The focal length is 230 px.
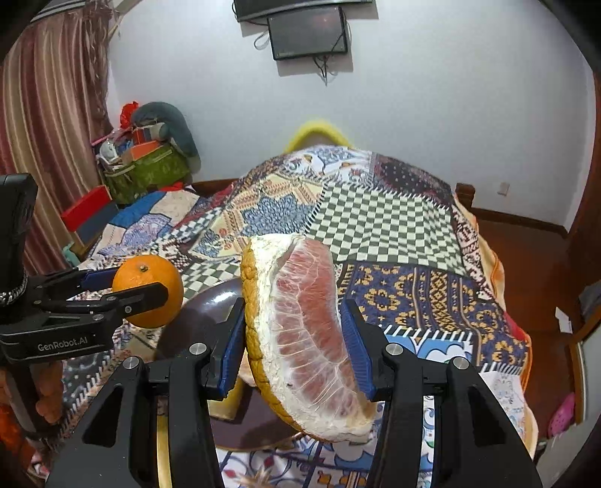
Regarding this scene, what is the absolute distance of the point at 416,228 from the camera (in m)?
0.351

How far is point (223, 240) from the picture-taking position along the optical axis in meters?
0.381

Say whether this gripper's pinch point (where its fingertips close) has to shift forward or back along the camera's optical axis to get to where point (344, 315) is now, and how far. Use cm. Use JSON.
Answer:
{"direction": "back", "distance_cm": 2.4}

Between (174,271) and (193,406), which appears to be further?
(174,271)

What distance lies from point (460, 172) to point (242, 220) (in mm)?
1353

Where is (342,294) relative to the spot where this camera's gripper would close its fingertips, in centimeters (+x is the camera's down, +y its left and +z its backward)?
(1.5, -5.5, -13.1)

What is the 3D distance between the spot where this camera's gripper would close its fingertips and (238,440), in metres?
0.119

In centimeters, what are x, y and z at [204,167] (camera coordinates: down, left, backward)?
(-60.7, 65.7, -156.2)

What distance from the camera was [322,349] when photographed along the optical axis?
98 mm

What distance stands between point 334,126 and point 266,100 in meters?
0.423

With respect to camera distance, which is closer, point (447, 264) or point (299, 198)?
point (447, 264)

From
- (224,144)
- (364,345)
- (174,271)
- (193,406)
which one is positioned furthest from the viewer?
(224,144)

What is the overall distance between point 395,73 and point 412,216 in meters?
1.019

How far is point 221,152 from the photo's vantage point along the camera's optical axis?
145.2 cm

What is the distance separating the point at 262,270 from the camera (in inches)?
4.19

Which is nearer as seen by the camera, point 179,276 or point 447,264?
point 179,276

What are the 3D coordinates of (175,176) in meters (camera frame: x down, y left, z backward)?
(-0.513, 0.834, -1.439)

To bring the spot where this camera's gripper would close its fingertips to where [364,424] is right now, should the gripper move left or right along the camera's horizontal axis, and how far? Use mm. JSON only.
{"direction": "right", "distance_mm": 32}

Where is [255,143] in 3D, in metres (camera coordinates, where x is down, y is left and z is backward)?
(-0.671, 0.238, -1.354)

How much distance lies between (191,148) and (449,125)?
1647mm

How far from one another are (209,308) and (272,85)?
1.300 meters

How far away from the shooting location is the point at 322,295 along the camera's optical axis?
113 mm

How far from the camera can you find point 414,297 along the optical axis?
247 mm

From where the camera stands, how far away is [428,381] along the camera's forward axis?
6.1cm

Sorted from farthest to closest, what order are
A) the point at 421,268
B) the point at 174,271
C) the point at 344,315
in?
the point at 421,268, the point at 174,271, the point at 344,315

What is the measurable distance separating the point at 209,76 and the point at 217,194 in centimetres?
111.8

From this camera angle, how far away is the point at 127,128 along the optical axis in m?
1.265
